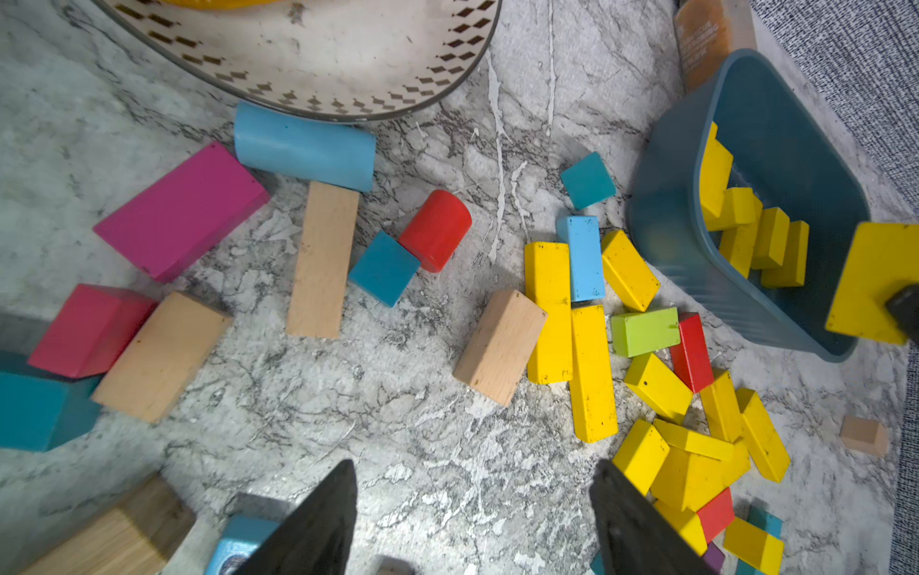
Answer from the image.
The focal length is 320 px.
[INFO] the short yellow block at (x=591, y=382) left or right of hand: Right.
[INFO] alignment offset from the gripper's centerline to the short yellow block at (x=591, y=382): 0.09m to the right and 0.07m down.
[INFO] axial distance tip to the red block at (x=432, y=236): 0.11m.
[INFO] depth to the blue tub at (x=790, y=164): 0.30m.
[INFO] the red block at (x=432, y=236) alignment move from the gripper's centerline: 0.02m to the left and 0.04m up.
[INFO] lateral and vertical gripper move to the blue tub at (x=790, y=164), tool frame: 0.30m to the right and 0.05m up.
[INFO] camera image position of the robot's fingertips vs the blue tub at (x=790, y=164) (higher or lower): Lower.
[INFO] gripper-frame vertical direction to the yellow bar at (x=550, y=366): Down.
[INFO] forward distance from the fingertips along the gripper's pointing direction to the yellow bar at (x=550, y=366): 0.11m.
